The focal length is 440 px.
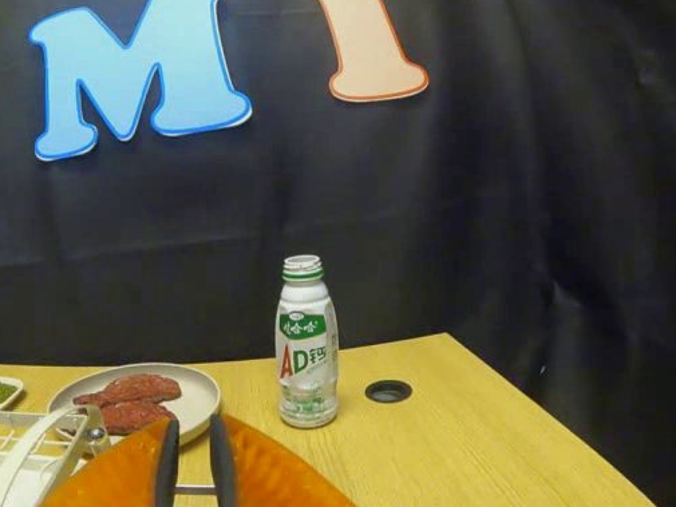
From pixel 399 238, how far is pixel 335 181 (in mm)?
147

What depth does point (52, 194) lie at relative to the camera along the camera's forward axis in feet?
1.859

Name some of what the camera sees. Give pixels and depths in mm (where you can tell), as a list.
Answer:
- orange plate (118, 503)
- bottle (307, 344): 409 mm

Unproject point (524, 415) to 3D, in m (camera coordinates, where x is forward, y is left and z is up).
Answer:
(0.407, -0.211, -0.188)

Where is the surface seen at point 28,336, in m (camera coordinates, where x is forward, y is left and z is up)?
(0.582, 0.499, -0.167)

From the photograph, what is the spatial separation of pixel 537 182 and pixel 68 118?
0.807 meters

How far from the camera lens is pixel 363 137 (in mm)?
668

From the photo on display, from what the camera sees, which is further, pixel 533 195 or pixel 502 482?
pixel 533 195

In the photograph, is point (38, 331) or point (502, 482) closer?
point (502, 482)

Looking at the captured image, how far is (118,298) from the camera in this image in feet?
2.006

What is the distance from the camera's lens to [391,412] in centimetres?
44.7

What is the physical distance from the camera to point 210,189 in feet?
2.042

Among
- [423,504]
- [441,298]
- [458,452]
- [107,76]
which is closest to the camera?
[423,504]

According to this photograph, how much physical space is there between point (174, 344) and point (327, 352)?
1.091 feet

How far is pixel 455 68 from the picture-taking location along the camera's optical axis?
2.272ft

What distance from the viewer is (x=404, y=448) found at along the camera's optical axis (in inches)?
14.63

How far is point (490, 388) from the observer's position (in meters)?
0.484

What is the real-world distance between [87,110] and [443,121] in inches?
22.77
